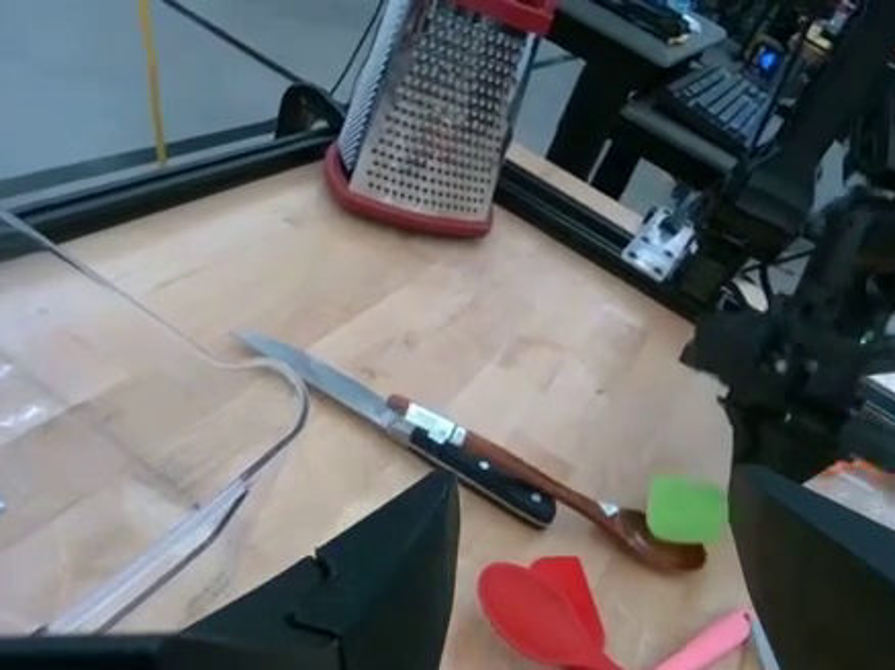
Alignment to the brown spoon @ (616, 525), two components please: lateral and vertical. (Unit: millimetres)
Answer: 43 millimetres right, 171 millimetres down
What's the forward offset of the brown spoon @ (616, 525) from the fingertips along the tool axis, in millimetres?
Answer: 255 millimetres
